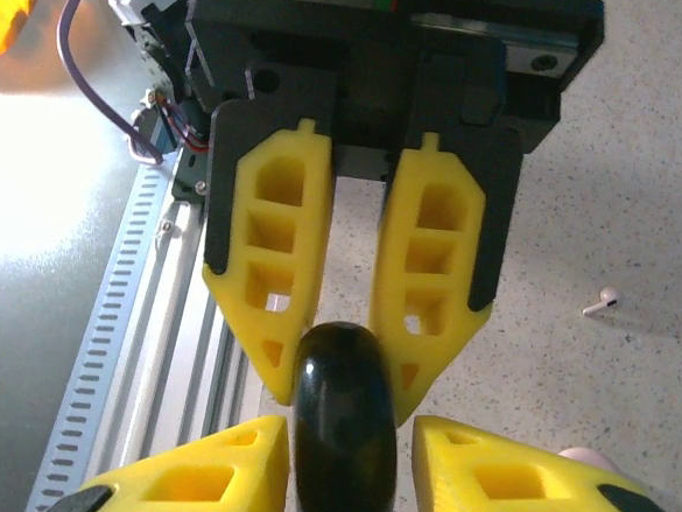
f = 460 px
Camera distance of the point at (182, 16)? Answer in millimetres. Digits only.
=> 352
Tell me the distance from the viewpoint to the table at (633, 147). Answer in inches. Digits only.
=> 16.4
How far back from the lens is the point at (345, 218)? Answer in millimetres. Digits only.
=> 424
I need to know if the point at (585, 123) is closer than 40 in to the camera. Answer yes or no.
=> yes
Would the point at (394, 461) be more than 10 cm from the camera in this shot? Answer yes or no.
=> no
